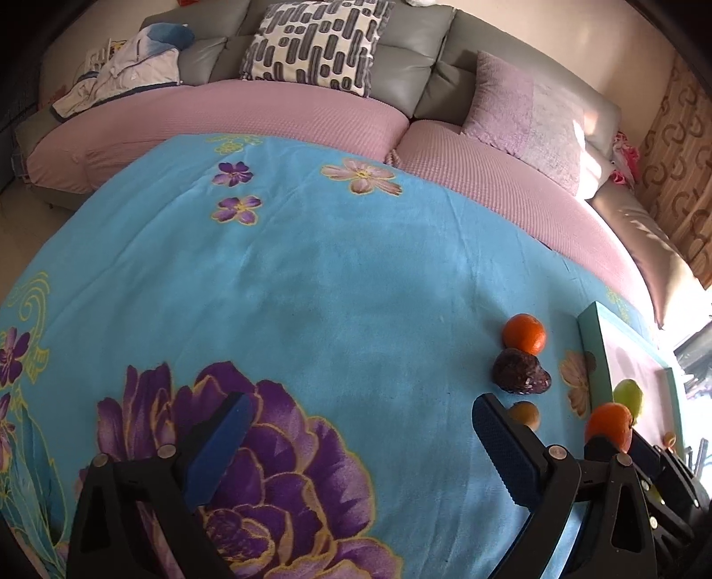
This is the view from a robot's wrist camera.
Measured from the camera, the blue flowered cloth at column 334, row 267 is 18.8 centimetres away.
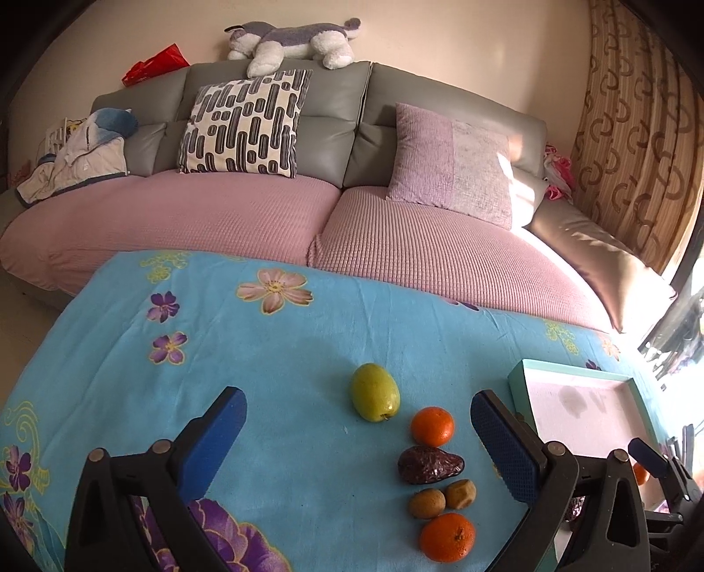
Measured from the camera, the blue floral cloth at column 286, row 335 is 26.1 centimetres away.
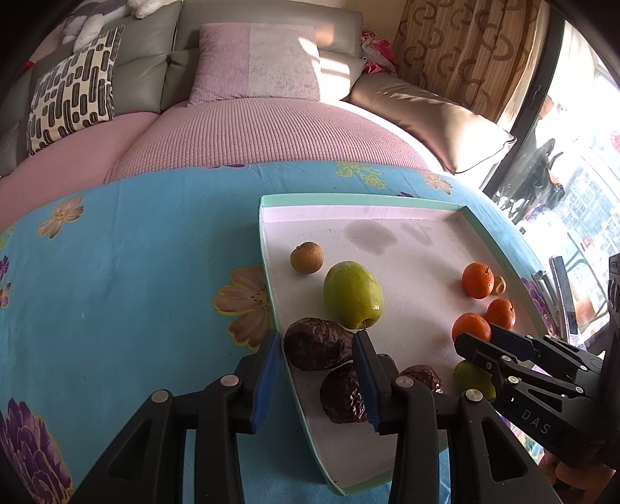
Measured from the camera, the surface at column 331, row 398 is 11.6 centimetres away.
